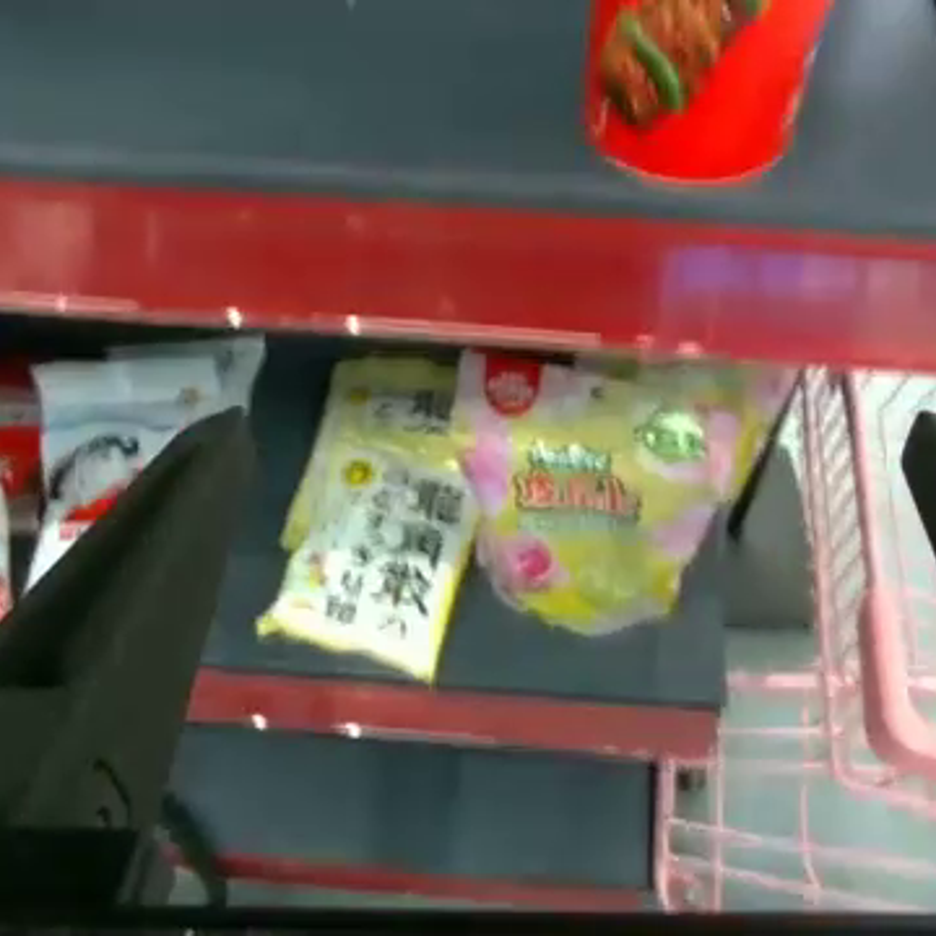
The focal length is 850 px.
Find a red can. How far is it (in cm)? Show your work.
Pixel: (695, 61)
Opposite edges: (586, 91), (802, 91)
Size in the image = 802 − 586 = 216 px
Real size ≈ 6.0 cm
Distance from the camera = focal length × real size / size in the image = 850 × 6.0 / 216 = 23.6 cm
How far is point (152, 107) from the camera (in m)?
0.275
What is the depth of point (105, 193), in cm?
25.7
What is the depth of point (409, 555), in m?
0.631
